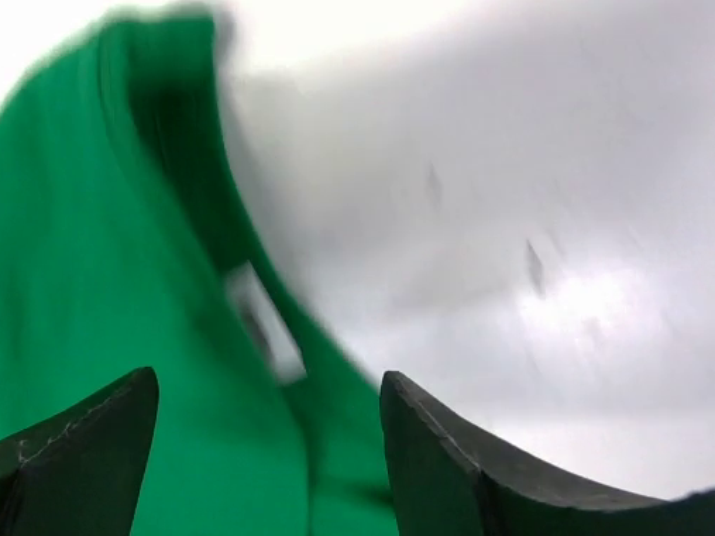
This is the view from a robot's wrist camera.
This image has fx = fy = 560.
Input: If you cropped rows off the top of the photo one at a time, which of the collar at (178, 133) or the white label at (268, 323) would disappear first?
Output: the collar
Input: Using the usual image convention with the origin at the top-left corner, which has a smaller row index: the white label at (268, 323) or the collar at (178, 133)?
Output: the collar
